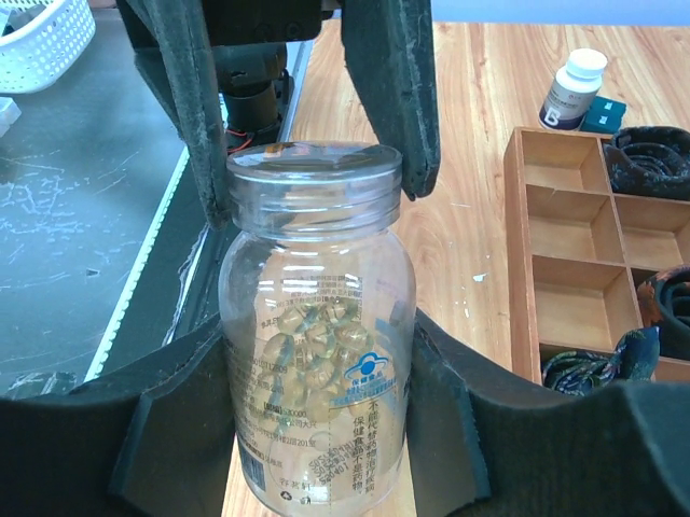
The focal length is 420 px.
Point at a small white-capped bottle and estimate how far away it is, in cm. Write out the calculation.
Location: (576, 85)
Edges: (554, 80), (593, 100)
Apparent size = √((593 - 554)² + (100 - 80)²) = 44 px
True size ≈ 5.1 cm
Distance from the camera = focal length · true size / apparent size = 420 · 5.1 / 44 = 48.7 cm
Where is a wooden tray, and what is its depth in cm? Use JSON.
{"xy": [585, 242], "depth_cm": 43.1}
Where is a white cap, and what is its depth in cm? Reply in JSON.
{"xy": [585, 64], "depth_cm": 46.0}
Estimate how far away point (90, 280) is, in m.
0.425
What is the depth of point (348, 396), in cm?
9.4
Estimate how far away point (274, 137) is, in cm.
52.1
